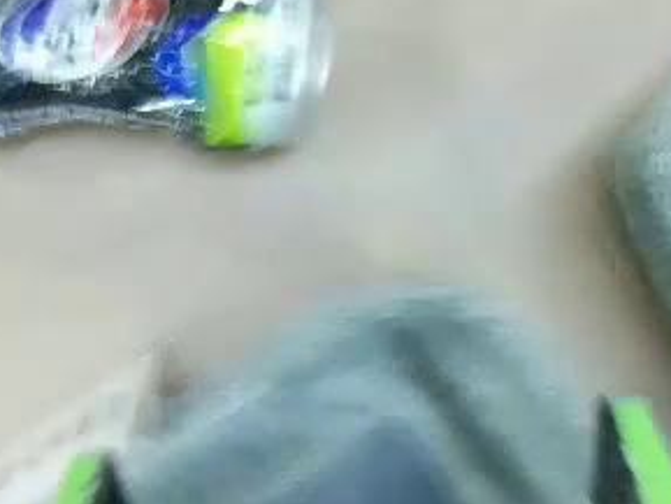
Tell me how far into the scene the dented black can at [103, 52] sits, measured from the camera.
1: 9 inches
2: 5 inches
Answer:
1
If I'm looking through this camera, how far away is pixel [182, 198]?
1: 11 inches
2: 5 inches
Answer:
1
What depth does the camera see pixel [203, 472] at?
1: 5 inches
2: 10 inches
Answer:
2
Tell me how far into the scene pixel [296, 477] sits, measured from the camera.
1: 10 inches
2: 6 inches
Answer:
1
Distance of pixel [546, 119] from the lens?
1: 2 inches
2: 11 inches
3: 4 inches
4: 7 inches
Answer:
2
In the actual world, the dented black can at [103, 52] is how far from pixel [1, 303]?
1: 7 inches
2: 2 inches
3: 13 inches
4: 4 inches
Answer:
4
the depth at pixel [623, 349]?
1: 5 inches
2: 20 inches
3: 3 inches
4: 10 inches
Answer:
4
